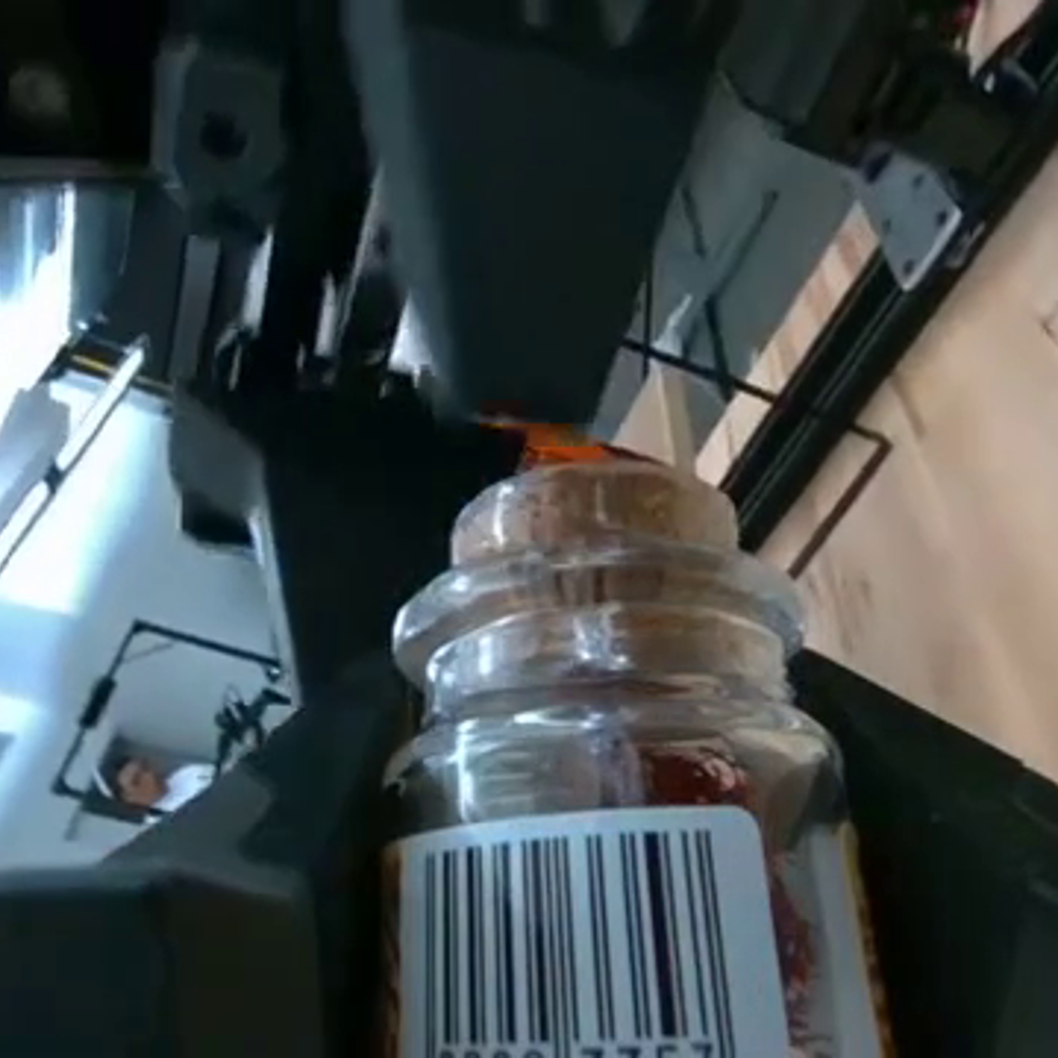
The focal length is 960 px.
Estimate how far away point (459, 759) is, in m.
0.073
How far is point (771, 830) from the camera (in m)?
0.069
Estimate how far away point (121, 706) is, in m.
4.319
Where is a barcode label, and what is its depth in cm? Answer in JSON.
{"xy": [589, 924], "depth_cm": 6.2}
